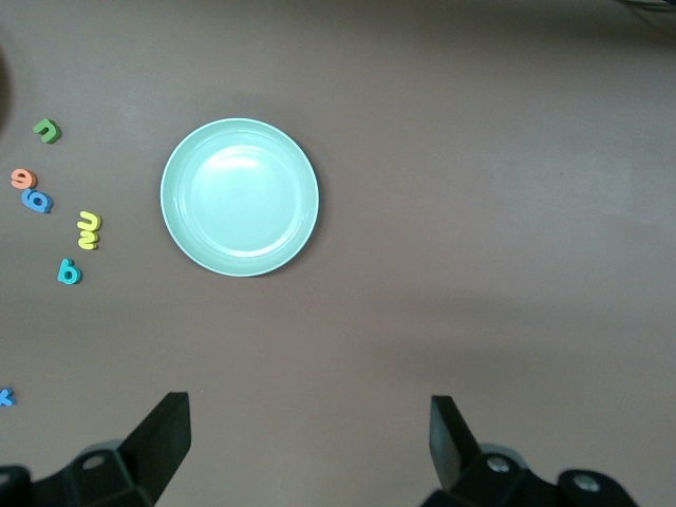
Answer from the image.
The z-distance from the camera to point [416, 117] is 0.533 metres.
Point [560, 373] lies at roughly 0.589 metres from the camera.
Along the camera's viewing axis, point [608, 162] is 0.549 metres out.
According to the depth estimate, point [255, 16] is 0.510 metres from the camera.
